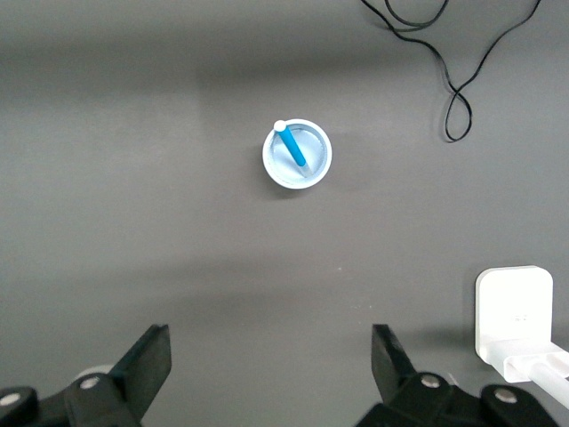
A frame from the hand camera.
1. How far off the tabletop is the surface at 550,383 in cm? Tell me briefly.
It's 11.6 centimetres up.
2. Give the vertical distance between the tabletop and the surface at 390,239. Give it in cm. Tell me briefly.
Its height is 0.0 centimetres.
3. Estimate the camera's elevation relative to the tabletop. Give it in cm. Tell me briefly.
The camera is at 55.8 centimetres.
